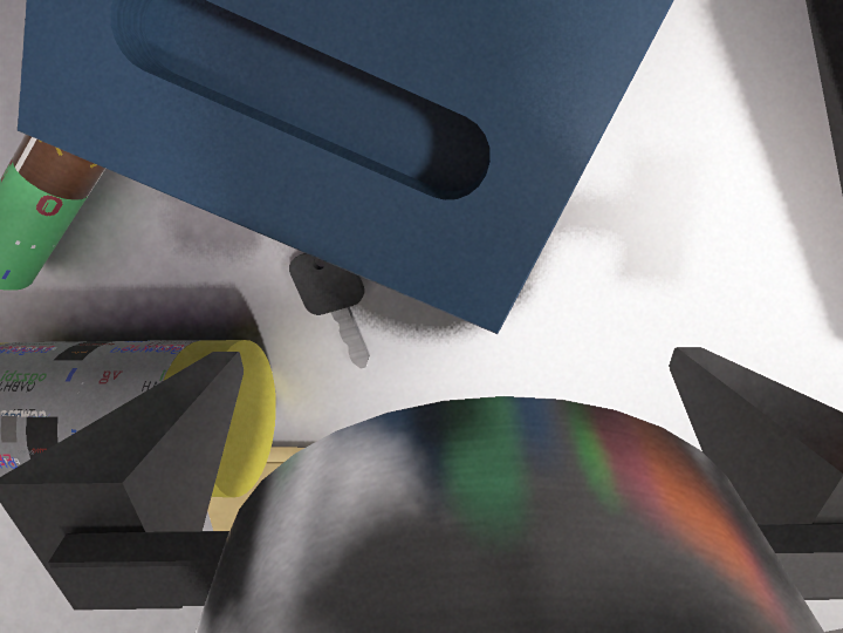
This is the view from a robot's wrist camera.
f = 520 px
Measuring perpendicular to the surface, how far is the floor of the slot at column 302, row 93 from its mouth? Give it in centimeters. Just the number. 1
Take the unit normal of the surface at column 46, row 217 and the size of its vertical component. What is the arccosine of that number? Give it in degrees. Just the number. 50
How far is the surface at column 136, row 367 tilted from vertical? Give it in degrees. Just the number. 22
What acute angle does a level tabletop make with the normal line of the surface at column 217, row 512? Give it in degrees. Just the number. 90
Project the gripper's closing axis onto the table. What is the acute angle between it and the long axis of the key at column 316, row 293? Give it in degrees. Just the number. 71
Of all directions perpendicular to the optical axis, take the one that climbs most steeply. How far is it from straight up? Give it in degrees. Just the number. 66
